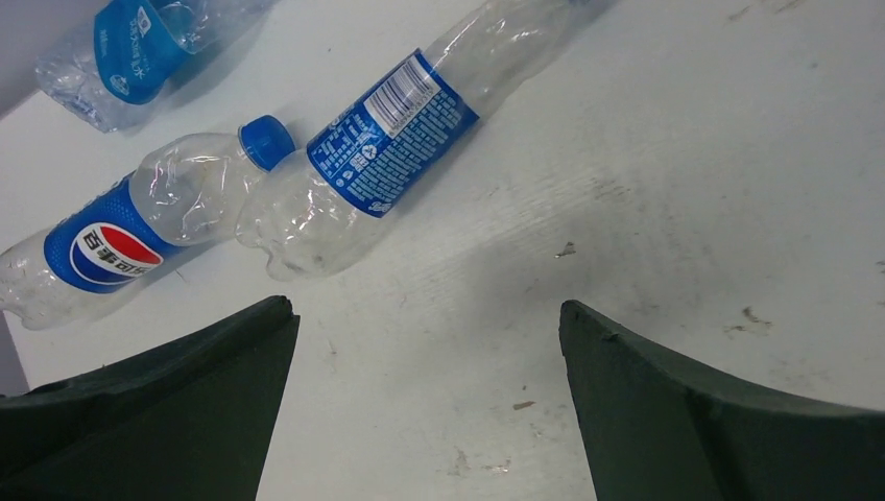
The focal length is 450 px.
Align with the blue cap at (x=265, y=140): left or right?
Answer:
left
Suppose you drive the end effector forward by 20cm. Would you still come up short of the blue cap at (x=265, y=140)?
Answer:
nope
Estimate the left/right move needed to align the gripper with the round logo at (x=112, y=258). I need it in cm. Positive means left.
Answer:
20.1
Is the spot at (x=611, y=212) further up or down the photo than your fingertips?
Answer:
up
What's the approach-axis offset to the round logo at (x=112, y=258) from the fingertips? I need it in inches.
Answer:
3.6
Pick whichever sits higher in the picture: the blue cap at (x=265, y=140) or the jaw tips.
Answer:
the blue cap at (x=265, y=140)
